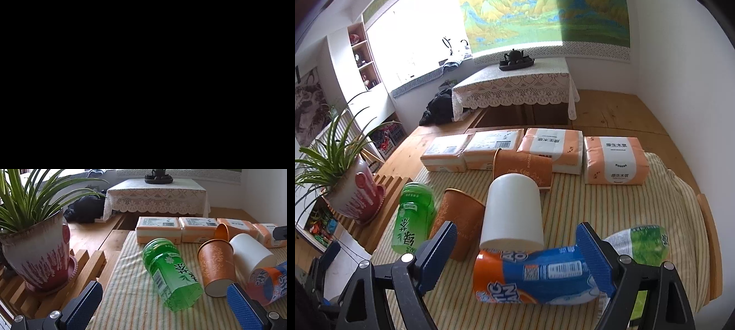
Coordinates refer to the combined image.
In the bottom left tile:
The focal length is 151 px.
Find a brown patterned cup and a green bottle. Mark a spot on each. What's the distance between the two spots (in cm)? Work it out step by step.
Brown patterned cup: at (216, 264), depth ≈ 22.8 cm
Green bottle: at (171, 274), depth ≈ 20.6 cm
Offset across the image ≈ 7.3 cm
Depth offset = 22.8 - 20.6 = 2.2 cm
Distance = sqrt(offset across the image^2 + depth offset^2) = sqrt(7.3^2 + 2.2^2) = 7.6 cm
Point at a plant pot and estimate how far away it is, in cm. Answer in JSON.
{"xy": [39, 252], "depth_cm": 18.1}
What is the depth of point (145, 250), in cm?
26.2
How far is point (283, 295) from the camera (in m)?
0.186
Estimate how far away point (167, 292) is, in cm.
19.0
